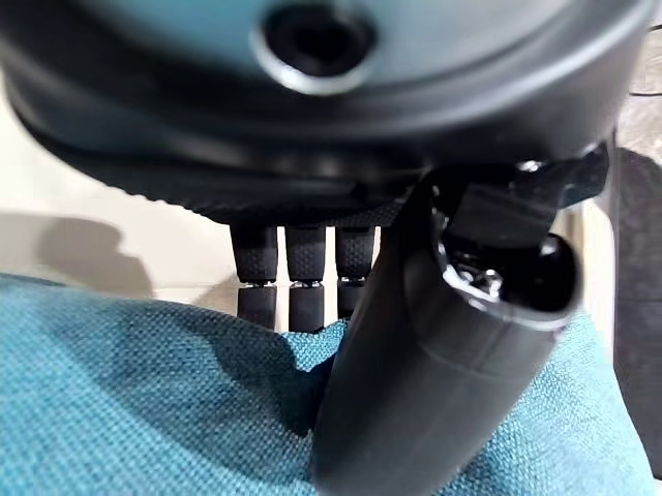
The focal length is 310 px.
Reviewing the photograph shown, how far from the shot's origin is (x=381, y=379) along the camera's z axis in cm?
7.4

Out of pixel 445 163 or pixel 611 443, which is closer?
pixel 445 163

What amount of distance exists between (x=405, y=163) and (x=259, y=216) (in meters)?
0.04

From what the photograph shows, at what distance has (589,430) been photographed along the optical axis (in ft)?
0.34

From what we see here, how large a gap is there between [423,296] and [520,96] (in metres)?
0.04

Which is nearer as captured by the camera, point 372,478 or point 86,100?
point 86,100

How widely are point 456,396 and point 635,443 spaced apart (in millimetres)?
100

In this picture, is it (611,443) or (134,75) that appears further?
(611,443)

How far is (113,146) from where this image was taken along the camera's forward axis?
59 millimetres

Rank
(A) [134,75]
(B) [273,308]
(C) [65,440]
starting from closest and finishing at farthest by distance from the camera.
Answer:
(A) [134,75] → (C) [65,440] → (B) [273,308]

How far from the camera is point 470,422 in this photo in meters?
0.07

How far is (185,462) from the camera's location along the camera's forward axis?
80 mm

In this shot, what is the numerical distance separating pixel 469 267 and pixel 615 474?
96 millimetres

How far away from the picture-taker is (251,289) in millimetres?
139

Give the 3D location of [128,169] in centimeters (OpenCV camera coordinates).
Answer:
(-4.4, -1.8, 6.4)

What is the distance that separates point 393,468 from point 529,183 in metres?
0.08

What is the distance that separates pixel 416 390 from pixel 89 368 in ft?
0.30

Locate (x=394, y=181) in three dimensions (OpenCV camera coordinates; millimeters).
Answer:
(11, -17, 69)

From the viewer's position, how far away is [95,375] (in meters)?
0.09

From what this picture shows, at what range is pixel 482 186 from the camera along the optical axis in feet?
0.21

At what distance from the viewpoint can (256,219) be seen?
8.8 centimetres

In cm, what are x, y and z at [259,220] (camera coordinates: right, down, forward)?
(-2.5, -1.1, 8.8)

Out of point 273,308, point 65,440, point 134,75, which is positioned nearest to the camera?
point 134,75
